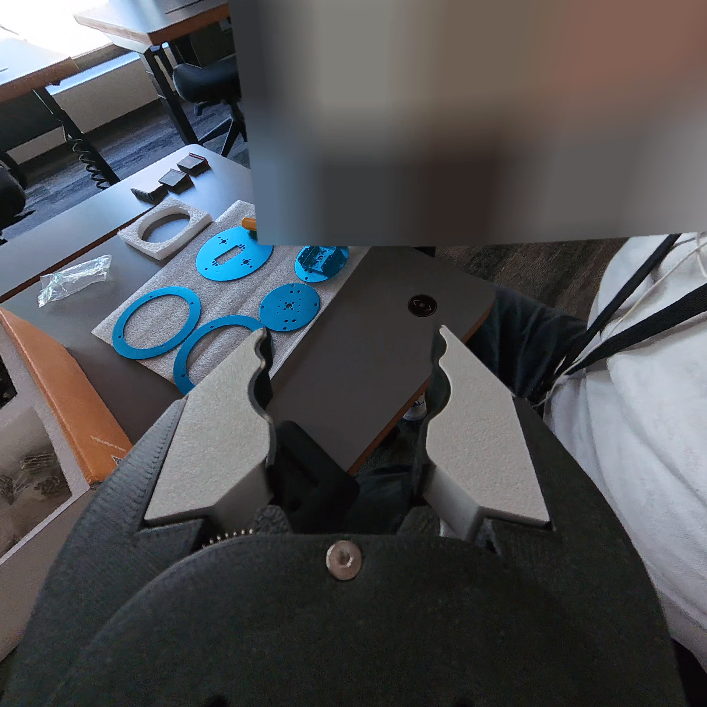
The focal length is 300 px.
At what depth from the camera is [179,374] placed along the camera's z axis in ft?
1.145

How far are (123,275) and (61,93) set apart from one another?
3.042 metres

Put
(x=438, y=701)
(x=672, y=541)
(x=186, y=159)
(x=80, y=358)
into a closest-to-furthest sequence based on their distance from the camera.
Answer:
1. (x=438, y=701)
2. (x=672, y=541)
3. (x=80, y=358)
4. (x=186, y=159)

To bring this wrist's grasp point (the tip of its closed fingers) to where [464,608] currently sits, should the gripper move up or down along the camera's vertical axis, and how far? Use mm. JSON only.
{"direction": "down", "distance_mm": 53}

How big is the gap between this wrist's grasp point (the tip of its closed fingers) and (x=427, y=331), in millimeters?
213

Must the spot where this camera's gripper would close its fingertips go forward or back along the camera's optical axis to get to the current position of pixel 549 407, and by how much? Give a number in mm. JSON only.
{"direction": "forward", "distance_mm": 203}

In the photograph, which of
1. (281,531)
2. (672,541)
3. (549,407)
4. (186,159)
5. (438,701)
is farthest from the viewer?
(186,159)

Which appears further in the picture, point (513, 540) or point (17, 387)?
point (17, 387)

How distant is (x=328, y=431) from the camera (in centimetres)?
30.0

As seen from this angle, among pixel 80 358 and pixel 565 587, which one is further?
pixel 80 358

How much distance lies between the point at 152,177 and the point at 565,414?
826mm

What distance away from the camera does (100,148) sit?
7.767 ft

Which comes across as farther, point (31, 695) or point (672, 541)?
point (672, 541)

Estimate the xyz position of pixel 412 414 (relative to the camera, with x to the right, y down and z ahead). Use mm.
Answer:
(193, 199, 969)

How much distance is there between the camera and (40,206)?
2004 mm

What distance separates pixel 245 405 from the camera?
0.087 m

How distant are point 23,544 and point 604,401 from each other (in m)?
0.459

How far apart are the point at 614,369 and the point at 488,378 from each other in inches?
9.86

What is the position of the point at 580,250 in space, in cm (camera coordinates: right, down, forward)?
(99.8, -45.1, 130.6)

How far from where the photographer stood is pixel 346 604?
0.148 ft

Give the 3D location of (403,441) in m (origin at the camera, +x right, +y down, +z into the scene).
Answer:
(0.160, 0.284, 0.958)

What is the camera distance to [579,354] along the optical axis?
323 millimetres

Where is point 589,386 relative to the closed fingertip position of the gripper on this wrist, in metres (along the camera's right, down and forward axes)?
(0.232, 0.046, 0.138)

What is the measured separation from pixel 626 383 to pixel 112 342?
1.861ft

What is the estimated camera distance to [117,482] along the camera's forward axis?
6.7 centimetres

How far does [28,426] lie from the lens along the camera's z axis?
0.902ft

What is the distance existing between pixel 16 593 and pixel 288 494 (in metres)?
0.195
